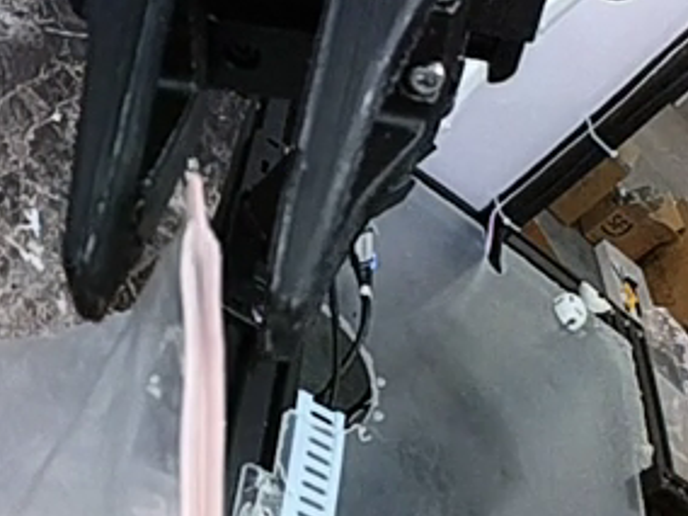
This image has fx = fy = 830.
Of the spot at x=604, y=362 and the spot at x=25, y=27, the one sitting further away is the spot at x=604, y=362.
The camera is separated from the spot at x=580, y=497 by 687 millimeters.
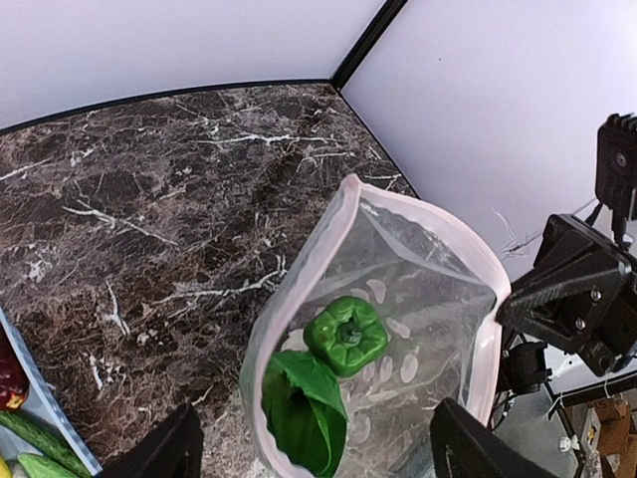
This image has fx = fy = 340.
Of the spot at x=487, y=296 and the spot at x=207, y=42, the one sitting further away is the spot at x=207, y=42.
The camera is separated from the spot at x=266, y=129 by 606 millimeters.
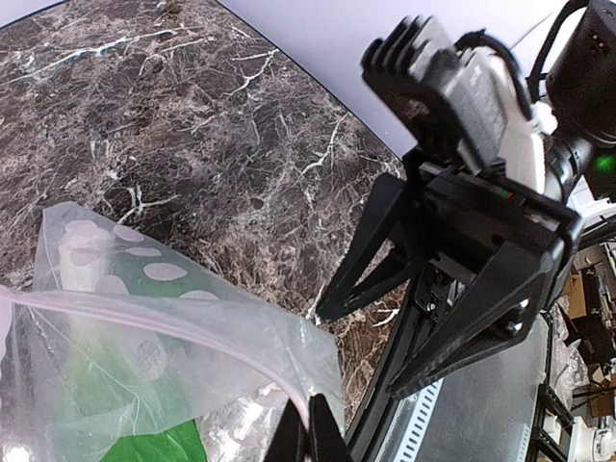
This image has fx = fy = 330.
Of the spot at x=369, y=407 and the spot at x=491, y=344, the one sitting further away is the spot at x=369, y=407.
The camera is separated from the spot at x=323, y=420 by 74 millimeters.
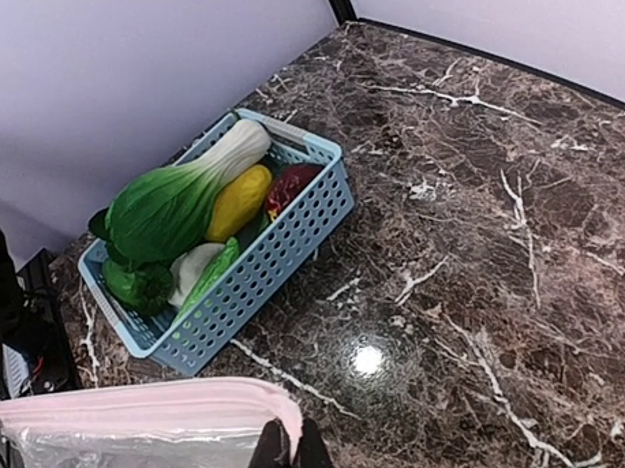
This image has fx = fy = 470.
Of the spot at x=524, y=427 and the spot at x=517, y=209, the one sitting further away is the spot at x=517, y=209.
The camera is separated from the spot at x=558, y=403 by 331 millimeters.
